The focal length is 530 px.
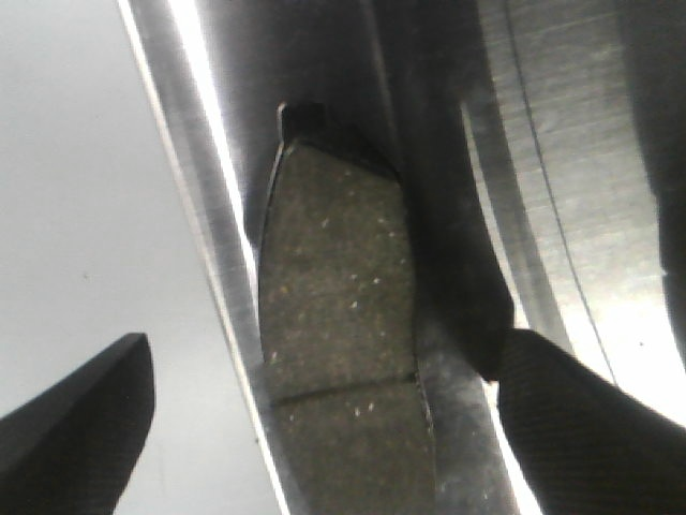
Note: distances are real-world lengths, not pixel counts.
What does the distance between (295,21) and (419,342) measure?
0.265ft

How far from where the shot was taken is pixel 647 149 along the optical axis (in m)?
0.123

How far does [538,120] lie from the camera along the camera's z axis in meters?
0.120

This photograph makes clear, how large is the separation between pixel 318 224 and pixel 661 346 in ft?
0.308

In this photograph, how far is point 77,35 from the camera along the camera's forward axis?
0.143 meters

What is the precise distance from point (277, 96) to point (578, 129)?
0.226 ft

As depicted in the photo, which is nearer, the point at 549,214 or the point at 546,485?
the point at 546,485

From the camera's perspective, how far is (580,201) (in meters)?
0.124

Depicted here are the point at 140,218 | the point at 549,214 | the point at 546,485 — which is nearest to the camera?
the point at 546,485

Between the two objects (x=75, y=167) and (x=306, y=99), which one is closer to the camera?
(x=306, y=99)

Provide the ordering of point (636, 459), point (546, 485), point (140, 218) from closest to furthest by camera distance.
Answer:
point (636, 459), point (546, 485), point (140, 218)

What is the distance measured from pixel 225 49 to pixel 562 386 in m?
0.097

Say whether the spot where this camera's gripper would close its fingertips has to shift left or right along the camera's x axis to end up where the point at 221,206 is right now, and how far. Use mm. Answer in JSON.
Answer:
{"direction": "left", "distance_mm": 26}

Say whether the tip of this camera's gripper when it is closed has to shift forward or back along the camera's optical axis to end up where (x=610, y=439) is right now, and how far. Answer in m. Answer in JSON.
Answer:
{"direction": "back", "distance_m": 0.039}

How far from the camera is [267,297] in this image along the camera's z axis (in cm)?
12.0

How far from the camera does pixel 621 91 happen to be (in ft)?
0.397

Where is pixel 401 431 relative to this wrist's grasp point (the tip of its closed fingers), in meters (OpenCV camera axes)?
(0.016, 0.016, 0.004)

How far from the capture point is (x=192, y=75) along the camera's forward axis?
0.120 m

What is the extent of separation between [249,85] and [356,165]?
3.3cm

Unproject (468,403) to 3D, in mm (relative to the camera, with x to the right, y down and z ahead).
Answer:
(36, 43, 137)

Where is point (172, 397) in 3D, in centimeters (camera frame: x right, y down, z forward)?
(-5.1, 5.2, 17.2)

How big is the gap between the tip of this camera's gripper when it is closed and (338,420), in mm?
13

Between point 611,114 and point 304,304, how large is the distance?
0.270ft

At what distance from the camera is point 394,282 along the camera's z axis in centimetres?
11.6

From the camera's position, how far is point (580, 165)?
122mm

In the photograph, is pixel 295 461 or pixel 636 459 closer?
pixel 636 459

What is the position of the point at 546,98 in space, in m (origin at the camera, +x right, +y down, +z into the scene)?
(0.049, -0.031, 0.120)
